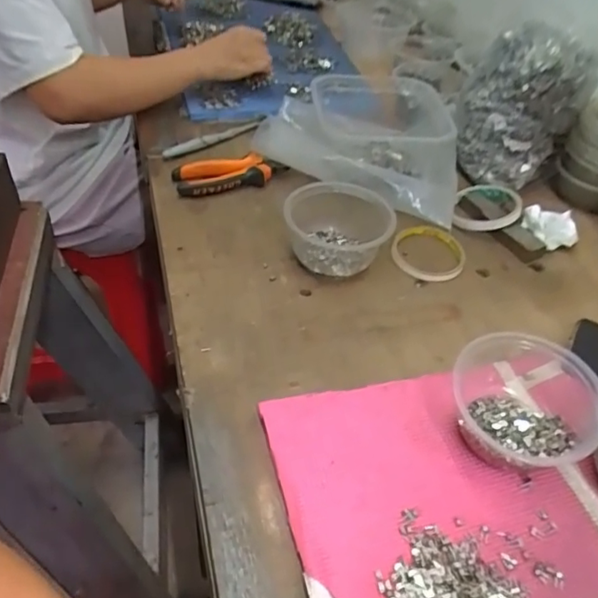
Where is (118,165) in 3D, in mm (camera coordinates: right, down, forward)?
(-308, -228, 942)

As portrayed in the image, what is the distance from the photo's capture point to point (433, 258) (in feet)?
2.07

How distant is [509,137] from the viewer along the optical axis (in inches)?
27.61

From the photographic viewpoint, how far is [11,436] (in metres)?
0.55

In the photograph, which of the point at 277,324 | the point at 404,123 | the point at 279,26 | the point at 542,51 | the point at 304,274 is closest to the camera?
the point at 277,324

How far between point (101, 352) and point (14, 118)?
1.219ft

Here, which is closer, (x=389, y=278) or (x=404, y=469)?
(x=404, y=469)

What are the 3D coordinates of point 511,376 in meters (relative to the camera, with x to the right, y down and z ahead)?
(0.193, 0.071, 0.509)

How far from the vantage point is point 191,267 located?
578 mm

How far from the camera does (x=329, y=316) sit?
21.73 inches

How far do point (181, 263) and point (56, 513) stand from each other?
13.30 inches

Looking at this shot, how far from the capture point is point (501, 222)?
0.66 metres

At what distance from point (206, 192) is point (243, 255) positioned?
11.1 cm

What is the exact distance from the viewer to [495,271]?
625mm

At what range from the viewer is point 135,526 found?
1.04 m

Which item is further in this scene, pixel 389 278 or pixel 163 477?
pixel 163 477

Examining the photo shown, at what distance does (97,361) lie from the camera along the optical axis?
2.855ft

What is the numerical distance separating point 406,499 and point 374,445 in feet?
0.16

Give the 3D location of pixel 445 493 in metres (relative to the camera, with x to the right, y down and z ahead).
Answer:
(0.111, 0.148, 0.423)

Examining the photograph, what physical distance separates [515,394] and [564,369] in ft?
0.22

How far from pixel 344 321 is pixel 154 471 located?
631 millimetres

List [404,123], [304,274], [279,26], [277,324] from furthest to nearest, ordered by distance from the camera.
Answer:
[279,26] → [404,123] → [304,274] → [277,324]

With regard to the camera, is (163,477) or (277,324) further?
(163,477)
